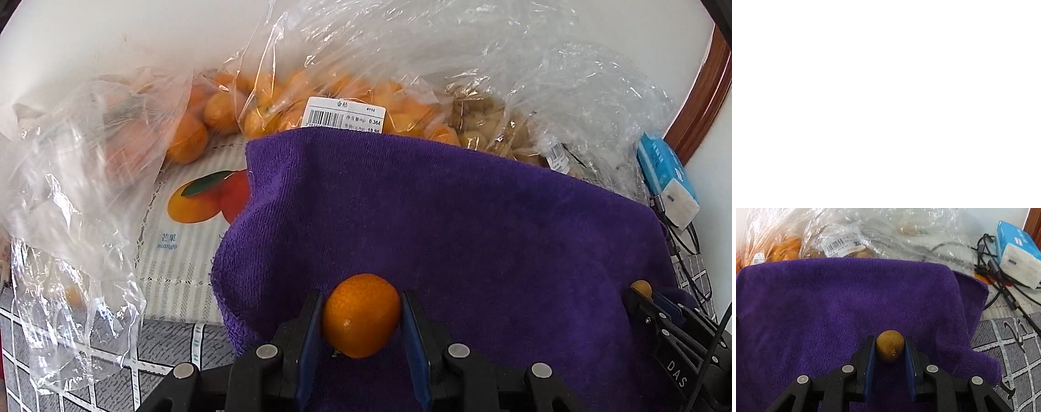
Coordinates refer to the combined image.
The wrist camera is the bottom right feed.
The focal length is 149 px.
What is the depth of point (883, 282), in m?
0.153
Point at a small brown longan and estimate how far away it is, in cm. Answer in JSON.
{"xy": [890, 346], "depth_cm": 10.5}
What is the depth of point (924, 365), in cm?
8.3
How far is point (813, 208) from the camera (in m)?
0.193
